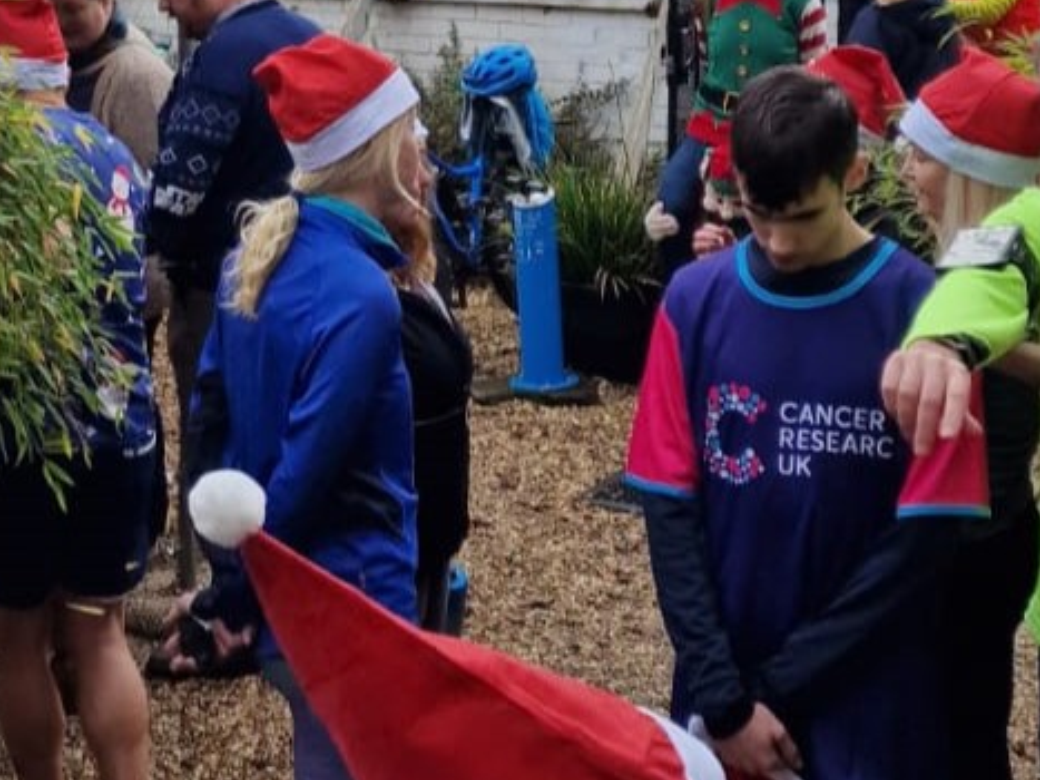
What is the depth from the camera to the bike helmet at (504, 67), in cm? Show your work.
Opposite edges: (462, 71), (538, 71)
True size across the line of sight ≈ 30.8 cm
Size in the image = 538 − 462 = 76 px
Focal length ≈ 2220 px
Distance = focal length × true size / size in the image = 2220 × 30.8 / 76 = 899.7 cm
